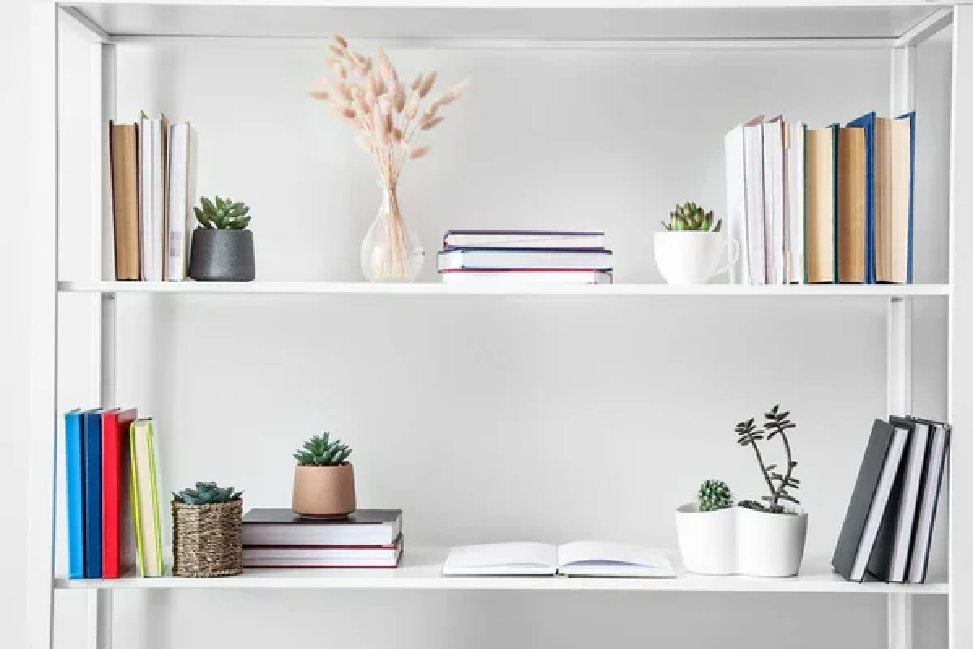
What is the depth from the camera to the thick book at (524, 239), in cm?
162.8
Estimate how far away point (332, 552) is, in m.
1.655
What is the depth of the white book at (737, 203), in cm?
163.1
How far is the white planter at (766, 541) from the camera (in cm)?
160.9
